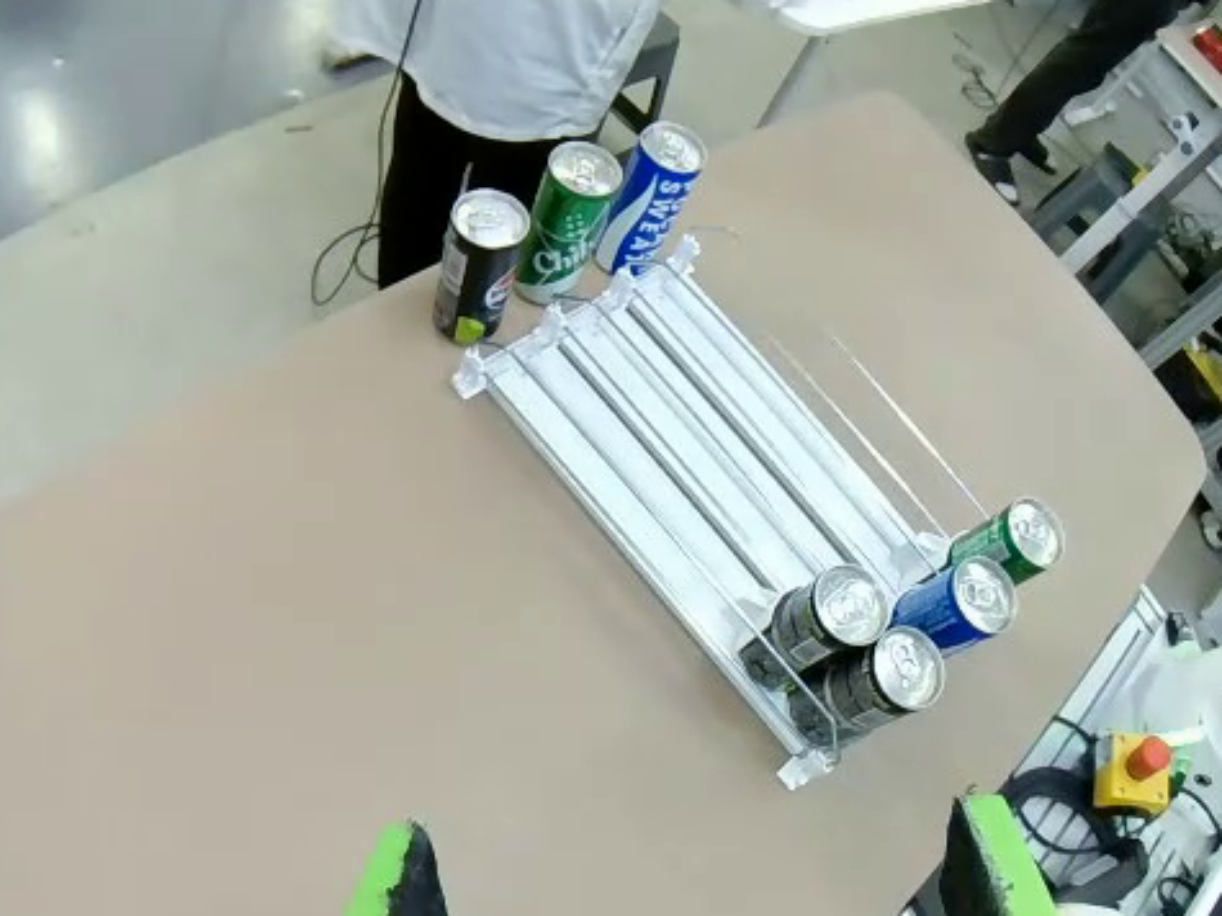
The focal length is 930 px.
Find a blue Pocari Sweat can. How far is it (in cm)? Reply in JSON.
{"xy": [963, 608], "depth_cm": 55.6}
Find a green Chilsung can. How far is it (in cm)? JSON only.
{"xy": [585, 176], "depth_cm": 59.7}
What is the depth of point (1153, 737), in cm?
82.3
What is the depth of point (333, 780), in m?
0.54
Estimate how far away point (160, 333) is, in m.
1.54
